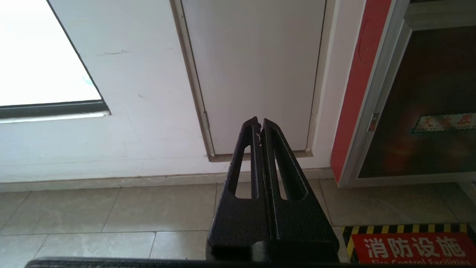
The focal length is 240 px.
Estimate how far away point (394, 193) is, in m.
1.261
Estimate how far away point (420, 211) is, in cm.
118.9
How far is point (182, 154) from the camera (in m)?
1.304
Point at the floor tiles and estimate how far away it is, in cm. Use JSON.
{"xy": [114, 213], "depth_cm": 137.7}
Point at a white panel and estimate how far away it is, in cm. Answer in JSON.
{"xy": [256, 74], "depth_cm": 101.8}
